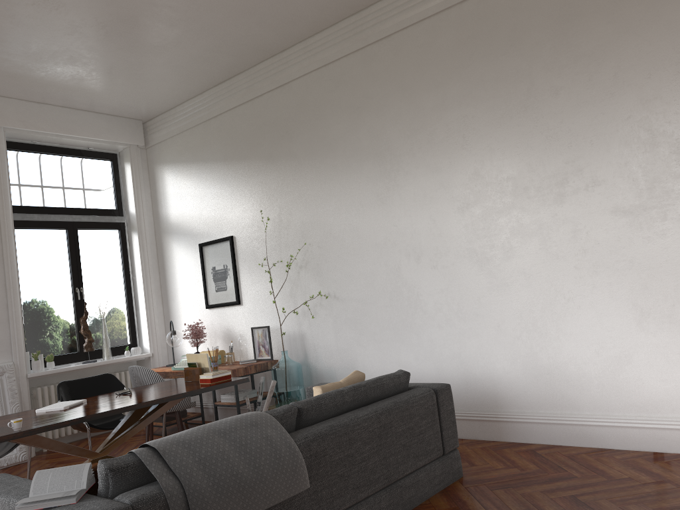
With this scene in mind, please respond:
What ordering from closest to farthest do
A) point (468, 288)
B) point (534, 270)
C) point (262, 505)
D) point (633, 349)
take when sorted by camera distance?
point (262, 505) → point (633, 349) → point (534, 270) → point (468, 288)

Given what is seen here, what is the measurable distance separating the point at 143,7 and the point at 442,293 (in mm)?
3570

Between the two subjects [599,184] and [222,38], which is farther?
[222,38]

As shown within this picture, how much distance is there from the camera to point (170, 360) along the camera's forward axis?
309 inches

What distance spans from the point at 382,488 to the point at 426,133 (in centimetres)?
309

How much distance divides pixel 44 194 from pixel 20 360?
205 centimetres

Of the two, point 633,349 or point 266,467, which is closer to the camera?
point 266,467

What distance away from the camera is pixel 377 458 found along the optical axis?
11.1 feet

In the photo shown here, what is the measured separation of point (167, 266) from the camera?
7806mm

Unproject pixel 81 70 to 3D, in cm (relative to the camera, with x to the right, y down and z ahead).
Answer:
(-269, -206, 612)

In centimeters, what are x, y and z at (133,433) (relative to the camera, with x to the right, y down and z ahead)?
(-159, 128, 455)

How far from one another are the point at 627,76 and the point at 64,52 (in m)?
4.98

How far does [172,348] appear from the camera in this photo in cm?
721

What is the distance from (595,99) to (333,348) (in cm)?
329

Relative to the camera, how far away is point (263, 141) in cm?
653

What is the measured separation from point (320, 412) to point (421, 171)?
2676 millimetres

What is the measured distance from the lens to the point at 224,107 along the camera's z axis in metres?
6.91

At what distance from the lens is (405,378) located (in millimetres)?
3999

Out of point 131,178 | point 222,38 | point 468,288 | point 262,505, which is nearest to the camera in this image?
point 262,505

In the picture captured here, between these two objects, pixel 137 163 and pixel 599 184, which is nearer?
pixel 599 184

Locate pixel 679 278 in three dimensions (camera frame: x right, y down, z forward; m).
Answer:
(2.29, 0.07, 3.98)

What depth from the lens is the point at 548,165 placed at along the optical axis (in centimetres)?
451

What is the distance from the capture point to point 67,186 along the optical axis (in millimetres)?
7421
